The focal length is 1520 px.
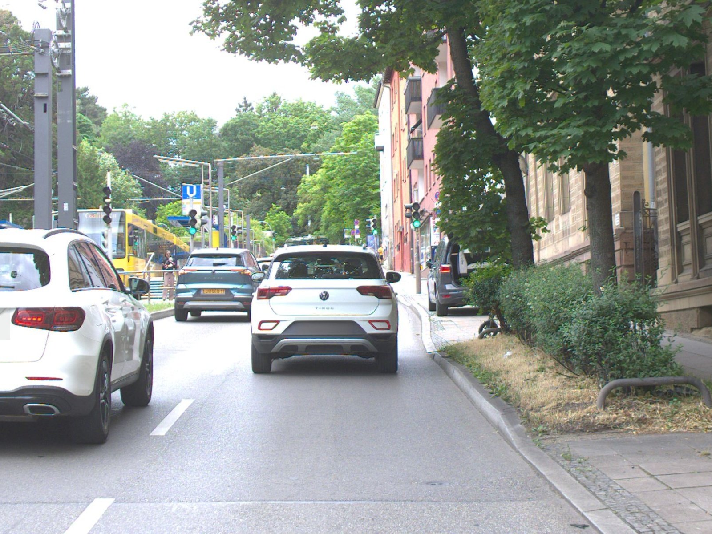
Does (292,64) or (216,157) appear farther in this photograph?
(216,157)

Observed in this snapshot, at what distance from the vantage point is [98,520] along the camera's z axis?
8609mm

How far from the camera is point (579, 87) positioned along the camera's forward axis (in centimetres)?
1339

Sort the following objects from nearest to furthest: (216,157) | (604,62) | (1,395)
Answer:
1. (1,395)
2. (604,62)
3. (216,157)

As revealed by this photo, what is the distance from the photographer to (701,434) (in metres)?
11.4

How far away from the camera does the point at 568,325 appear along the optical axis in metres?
13.8

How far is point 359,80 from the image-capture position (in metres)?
23.5

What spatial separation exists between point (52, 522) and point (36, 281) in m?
2.21

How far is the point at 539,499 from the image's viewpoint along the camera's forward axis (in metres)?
9.40

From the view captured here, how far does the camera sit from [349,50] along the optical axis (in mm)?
22434

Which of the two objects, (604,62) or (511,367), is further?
(511,367)

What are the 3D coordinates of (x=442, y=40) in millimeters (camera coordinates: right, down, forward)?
(1220, -3166, 21426)

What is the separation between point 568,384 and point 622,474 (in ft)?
12.9

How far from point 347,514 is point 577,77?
14.1 ft

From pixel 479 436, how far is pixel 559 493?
9.48ft

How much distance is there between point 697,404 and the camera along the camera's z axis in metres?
12.1

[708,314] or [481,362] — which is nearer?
[481,362]

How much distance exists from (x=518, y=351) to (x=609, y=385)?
4868mm

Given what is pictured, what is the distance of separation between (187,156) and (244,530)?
49840mm

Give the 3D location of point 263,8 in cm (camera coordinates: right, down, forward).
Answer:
(-104, -287, 1701)

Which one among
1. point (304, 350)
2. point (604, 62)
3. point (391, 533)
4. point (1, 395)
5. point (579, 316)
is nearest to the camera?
point (391, 533)

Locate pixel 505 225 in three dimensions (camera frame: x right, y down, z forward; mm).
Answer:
(1984, -541, 20326)

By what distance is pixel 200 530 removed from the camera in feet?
27.3
